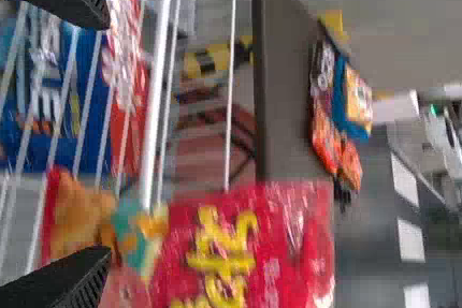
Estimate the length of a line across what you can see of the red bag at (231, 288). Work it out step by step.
Actual size ≈ 12.8 cm
Endpoints: (149, 288), (333, 288)
Size in pixels = 333 − 149 = 184 px
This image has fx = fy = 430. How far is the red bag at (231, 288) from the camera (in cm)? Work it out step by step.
Distance = focal length × actual size / size in pixels = 430 × 12.8 / 184 = 29.9 cm
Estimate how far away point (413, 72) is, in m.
1.966
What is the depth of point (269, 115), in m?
1.100
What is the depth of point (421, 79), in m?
2.028
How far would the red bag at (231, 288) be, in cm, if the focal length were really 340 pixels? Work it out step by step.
Distance = focal length × actual size / size in pixels = 340 × 12.8 / 184 = 23.7 cm
